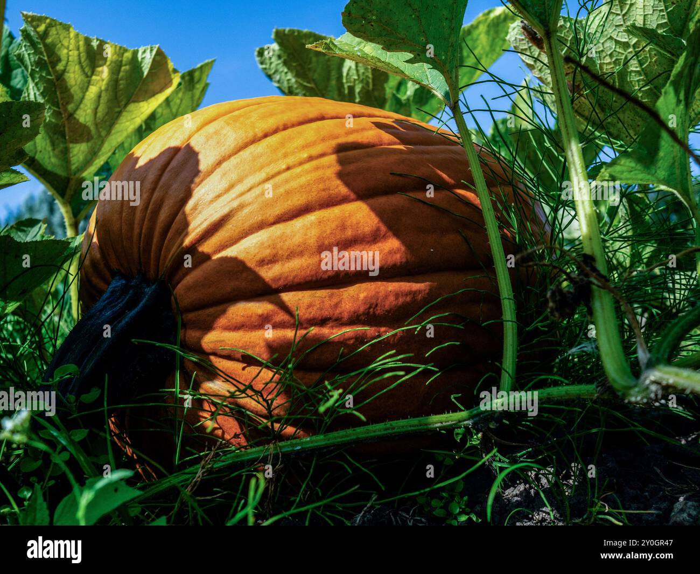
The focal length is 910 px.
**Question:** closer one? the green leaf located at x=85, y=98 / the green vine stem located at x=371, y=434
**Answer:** green vine stem

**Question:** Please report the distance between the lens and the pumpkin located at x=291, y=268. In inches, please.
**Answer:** 24

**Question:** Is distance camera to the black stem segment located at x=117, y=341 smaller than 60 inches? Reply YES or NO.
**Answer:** YES

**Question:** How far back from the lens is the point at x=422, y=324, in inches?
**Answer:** 25

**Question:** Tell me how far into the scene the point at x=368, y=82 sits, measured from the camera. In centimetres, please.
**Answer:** 98

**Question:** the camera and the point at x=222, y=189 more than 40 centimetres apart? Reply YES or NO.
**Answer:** YES

